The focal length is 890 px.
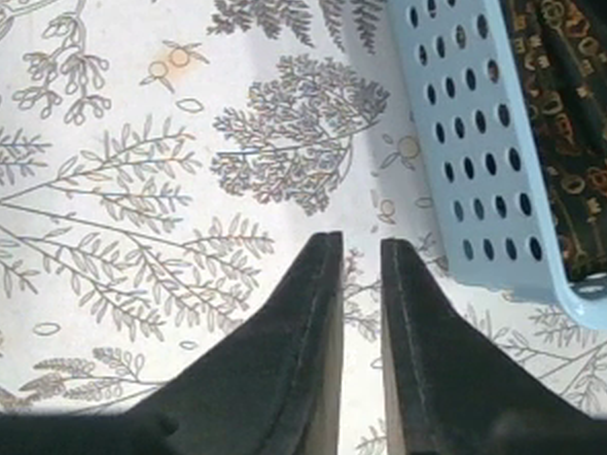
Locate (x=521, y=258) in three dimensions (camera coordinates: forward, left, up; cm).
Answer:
(29.1, -7.3, -1.0)

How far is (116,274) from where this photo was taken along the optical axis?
308mm

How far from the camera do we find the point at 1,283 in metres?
0.296

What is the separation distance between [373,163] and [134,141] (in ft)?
0.299

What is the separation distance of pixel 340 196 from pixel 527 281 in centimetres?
8.1

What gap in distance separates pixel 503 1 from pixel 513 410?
279 millimetres

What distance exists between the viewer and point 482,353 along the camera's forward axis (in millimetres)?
95

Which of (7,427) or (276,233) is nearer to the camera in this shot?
(7,427)

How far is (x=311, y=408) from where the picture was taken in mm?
93

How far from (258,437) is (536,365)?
312 millimetres

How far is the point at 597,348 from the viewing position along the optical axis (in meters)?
0.376

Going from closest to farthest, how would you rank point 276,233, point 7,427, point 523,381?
point 7,427
point 523,381
point 276,233

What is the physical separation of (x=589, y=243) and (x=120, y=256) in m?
0.164

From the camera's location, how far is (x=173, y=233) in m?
0.316

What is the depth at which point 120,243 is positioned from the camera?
0.310 meters

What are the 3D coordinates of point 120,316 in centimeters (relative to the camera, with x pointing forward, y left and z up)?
(30.9, 6.1, -2.9)

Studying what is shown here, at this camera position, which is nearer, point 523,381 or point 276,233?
point 523,381

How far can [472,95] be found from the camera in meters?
0.295

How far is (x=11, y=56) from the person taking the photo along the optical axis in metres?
0.299

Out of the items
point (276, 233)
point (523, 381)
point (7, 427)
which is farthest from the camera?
point (276, 233)

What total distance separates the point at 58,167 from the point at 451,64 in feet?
0.455

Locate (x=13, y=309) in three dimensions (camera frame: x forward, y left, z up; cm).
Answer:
(29.7, 9.3, -2.6)
